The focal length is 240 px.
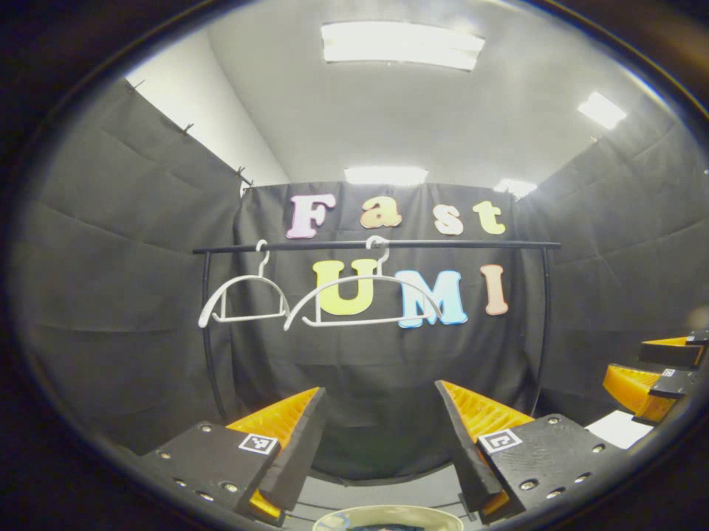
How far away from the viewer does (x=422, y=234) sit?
4.015 ft

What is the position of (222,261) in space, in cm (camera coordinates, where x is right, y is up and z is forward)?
(-76.1, 2.9, 121.0)

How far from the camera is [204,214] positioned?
44.41 inches

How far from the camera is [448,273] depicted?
1.07 m

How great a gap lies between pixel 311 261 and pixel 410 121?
2.19 m

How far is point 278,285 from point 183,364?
2.254 feet

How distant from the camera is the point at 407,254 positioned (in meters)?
1.17

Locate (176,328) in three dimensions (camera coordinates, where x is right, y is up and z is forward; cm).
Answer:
(-79.8, -30.8, 79.0)

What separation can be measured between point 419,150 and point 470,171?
80.8cm

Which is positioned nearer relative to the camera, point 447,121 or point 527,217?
point 527,217

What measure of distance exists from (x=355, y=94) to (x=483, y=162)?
1.87 meters

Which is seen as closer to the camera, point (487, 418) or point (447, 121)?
point (487, 418)

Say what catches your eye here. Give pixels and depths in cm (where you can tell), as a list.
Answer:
- black rail (461, 245): 48.5 cm
- white block (619, 428)

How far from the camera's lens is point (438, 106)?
1.81m

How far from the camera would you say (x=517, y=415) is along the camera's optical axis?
0.08 m

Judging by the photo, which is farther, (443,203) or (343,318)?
(443,203)

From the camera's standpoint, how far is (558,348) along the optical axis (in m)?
0.77

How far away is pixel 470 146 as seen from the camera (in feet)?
7.45
